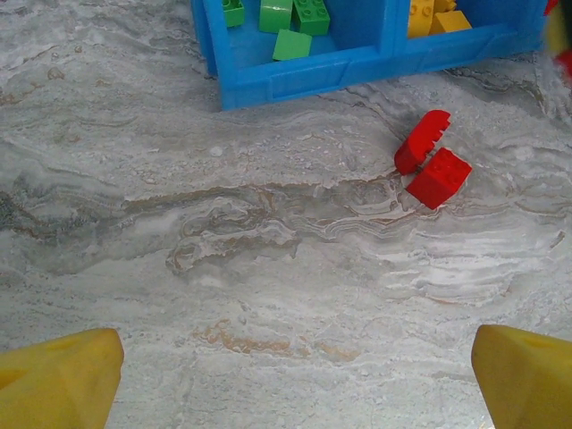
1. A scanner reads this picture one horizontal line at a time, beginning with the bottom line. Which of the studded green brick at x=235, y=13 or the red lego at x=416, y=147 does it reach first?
The red lego
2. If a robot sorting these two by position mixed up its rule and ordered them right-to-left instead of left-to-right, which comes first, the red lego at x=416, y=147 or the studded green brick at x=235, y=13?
The red lego
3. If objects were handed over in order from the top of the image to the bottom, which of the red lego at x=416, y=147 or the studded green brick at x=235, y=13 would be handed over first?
The studded green brick
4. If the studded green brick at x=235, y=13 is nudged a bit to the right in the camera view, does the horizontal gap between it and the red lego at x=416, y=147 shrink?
Yes
